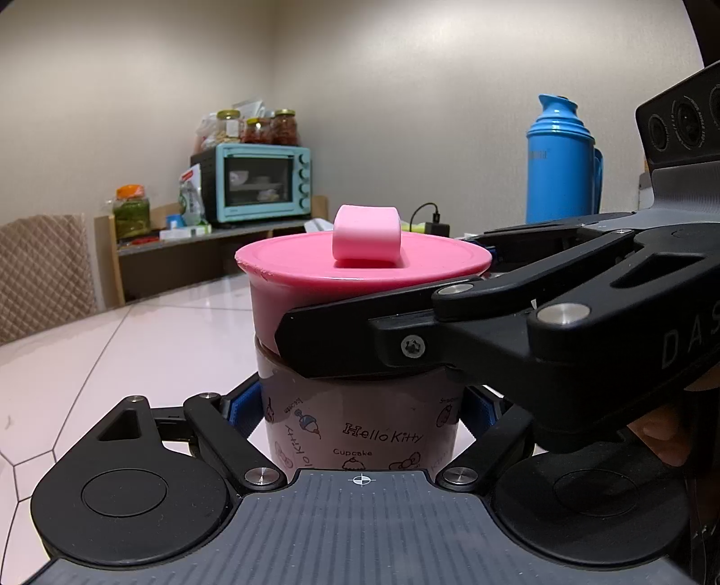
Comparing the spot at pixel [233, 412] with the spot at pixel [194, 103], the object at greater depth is the spot at pixel [194, 103].
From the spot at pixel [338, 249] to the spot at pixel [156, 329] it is 39.5 centimeters.
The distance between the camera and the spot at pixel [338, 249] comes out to 9.7 centimeters.
